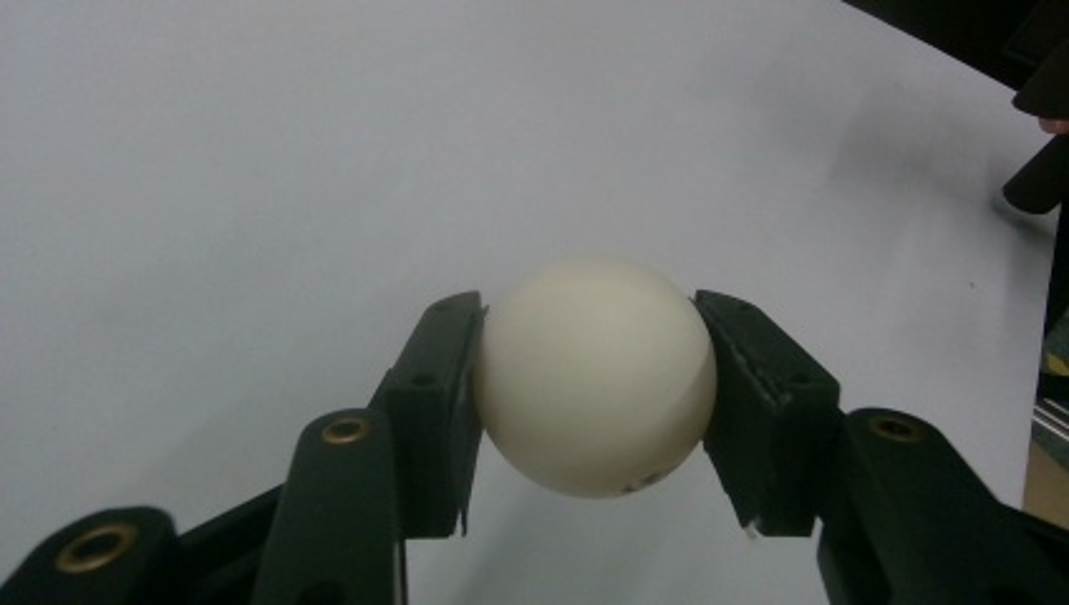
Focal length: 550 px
**Question:** What's the camera's distance to the ball at (593, 374)?
(1) 70 mm (2) 218 mm (3) 124 mm
**Answer:** 1

**Question:** Width of the ball at (593, 374) please.
(1) 11 mm (2) 19 mm (3) 6 mm (4) 34 mm
**Answer:** 4

